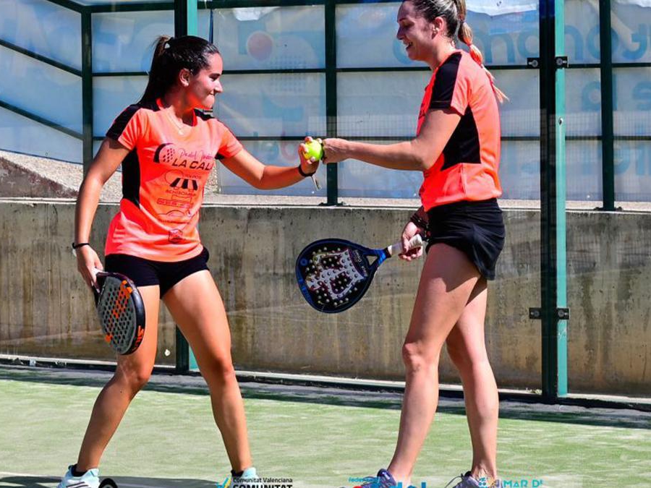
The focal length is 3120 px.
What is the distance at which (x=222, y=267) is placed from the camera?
1948 centimetres

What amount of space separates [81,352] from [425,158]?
375 inches

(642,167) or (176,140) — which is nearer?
(176,140)

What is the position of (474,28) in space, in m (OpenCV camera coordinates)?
(0.85, -1.23, 17.83)

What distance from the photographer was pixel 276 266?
19078mm

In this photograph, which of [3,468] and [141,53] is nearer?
[3,468]

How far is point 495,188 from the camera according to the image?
1173 centimetres

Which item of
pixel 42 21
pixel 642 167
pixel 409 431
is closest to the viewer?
pixel 409 431

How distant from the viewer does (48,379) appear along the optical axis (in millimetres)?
19545

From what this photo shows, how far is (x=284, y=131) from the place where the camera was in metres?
19.0

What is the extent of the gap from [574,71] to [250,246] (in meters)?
2.85

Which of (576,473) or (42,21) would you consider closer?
(576,473)

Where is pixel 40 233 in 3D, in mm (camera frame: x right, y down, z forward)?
(-1893, -67, 20670)

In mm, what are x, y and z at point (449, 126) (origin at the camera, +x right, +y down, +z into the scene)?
(449, -424, 11289)

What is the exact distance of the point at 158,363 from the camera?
20.0m

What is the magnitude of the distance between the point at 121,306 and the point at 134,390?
634 mm

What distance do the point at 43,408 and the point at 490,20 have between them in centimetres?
334

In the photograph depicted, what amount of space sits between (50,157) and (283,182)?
25.8ft

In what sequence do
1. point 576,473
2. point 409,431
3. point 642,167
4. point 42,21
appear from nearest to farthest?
1. point 409,431
2. point 576,473
3. point 642,167
4. point 42,21

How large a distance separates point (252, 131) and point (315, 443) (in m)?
4.45

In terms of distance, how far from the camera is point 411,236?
1175 cm

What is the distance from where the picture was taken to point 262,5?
1905 cm

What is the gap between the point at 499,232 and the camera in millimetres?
11751
